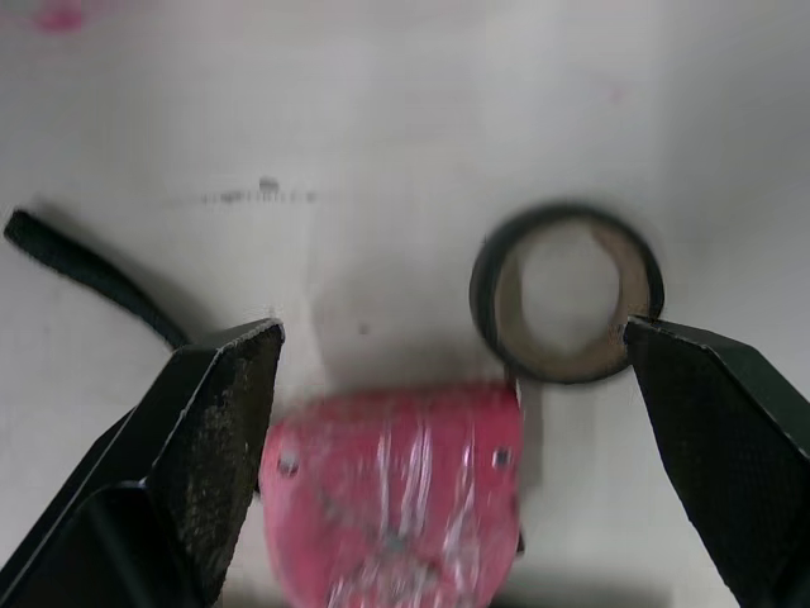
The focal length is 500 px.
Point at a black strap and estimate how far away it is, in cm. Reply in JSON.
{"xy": [89, 271], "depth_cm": 10.5}
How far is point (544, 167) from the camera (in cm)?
10.8
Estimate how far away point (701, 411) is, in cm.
7.4
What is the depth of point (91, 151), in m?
0.10
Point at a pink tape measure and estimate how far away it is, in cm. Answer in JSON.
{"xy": [394, 488], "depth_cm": 10.6}
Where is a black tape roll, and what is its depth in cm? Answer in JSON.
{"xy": [565, 293], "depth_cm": 11.4}
